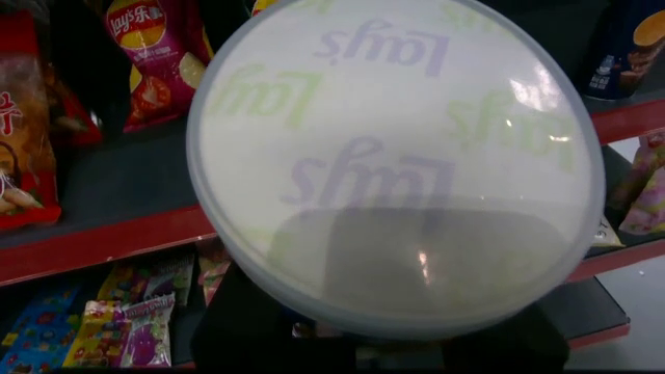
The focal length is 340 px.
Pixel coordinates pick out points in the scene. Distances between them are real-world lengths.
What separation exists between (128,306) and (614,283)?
1.520m

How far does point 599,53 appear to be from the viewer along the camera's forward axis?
0.389 m

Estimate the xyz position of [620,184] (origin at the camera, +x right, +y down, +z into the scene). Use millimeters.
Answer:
(639, -22, 745)

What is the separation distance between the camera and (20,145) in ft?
1.253

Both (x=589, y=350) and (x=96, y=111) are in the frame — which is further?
(x=589, y=350)

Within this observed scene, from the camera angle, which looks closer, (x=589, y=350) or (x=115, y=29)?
(x=115, y=29)

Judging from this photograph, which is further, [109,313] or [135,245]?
[109,313]

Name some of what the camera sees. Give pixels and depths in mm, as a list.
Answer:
- red-edged grey shelf (104, 244): 360 mm

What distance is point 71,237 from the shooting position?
35.5cm

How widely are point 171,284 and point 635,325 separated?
1.414m

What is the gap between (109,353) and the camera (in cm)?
67.7

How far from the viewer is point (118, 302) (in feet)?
2.403

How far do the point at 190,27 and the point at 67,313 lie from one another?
27.21 inches

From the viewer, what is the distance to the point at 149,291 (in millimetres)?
747

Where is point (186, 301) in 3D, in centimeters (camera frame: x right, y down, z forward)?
(-31.3, 23.1, 71.9)

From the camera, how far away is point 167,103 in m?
0.455

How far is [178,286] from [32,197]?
0.431m

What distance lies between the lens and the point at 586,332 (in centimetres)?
100.2
